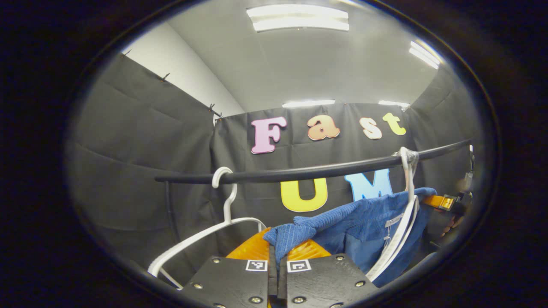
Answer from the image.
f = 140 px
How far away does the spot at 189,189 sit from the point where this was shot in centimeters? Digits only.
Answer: 77.7
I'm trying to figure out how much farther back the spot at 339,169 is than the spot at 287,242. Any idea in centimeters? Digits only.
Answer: 5.9
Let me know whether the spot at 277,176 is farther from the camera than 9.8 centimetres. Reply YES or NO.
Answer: YES
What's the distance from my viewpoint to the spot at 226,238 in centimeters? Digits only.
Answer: 69.9
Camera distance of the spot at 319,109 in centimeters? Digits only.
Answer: 105.8
